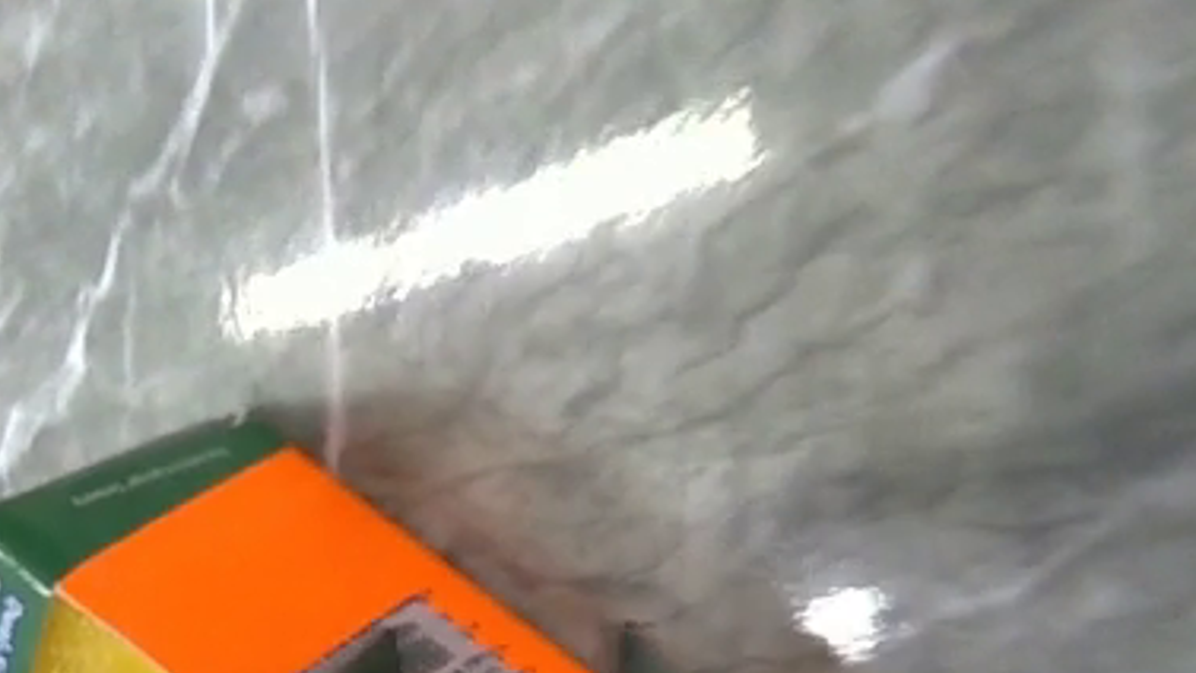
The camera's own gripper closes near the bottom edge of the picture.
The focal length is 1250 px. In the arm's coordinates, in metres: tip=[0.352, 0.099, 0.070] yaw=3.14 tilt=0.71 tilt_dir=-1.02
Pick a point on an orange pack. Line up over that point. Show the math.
Orange pack: pixel (131, 614)
Where the gripper would land: (672, 529)
Error right in the picture ≈ -0.055 m
Error up in the picture ≈ -0.001 m
Picture right, in the arm's axes = (cos(yaw), sin(yaw)) = (cos(3.14), sin(3.14)) = (-1.000, 0.002)
Picture up, in the arm's axes = (-sin(yaw), cos(yaw)) = (-0.002, -1.000)
Move = error right × picture right + error up × picture up = -0.055 × (-1.000, 0.002) + (-0.001) × (-0.002, -1.000) = (0.055, 0.001) m
Goal = tip + move = (0.352, 0.099) + (0.055, 0.001) = (0.407, 0.100) m
Distance to move = √(0.055² + 0.001²) = 0.055 m
Lined up before moving (within 0.02 m)? 0.055 ≥ 0.02, so no
